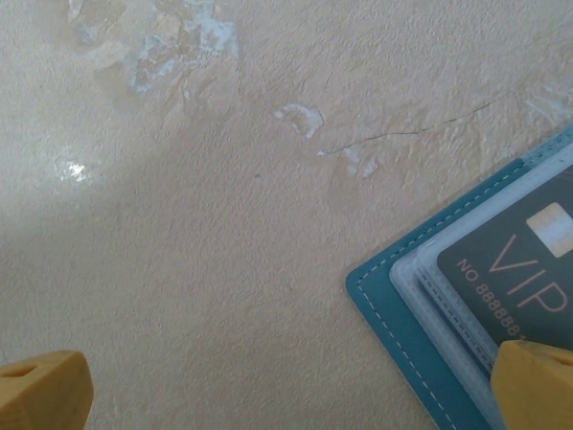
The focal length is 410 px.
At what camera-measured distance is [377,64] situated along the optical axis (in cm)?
12.3

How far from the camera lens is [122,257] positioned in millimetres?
133

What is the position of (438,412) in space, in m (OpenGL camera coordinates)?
(0.039, -0.051, -0.105)

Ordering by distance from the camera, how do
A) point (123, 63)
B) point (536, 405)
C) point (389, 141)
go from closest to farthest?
point (536, 405) < point (389, 141) < point (123, 63)

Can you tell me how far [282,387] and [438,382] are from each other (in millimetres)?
42

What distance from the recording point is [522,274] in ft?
0.320

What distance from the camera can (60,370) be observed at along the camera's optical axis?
0.084 m

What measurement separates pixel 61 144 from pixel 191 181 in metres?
0.055

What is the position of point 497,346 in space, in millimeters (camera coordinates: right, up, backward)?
(51, -32, -99)

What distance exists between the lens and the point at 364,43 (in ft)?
0.409

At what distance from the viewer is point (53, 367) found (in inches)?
3.24

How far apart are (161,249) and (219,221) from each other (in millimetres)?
21

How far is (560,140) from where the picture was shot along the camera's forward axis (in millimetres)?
106

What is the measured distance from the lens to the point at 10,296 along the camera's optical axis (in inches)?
5.58

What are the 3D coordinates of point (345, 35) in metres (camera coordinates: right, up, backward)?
(0.018, 0.056, -0.126)

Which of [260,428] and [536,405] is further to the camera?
[260,428]

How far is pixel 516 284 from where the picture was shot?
0.098 m

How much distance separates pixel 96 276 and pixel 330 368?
3.21 inches

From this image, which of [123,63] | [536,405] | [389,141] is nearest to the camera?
[536,405]

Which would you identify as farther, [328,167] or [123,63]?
[123,63]

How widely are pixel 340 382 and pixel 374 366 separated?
0.035 ft

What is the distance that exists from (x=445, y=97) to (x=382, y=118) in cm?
1.9

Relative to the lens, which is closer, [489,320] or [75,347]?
[489,320]
